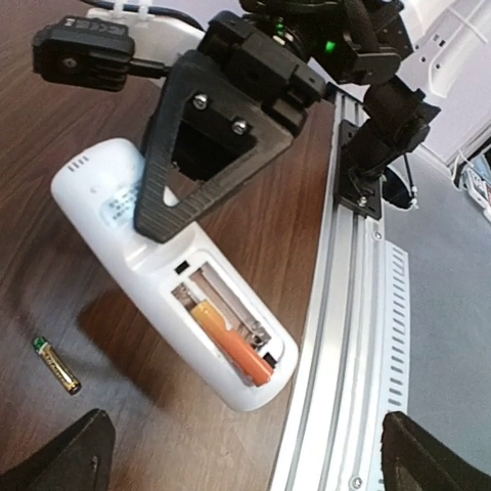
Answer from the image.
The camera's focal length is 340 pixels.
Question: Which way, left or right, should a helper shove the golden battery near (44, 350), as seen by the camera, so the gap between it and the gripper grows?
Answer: Left

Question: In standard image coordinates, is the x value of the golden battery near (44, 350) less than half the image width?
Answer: Yes

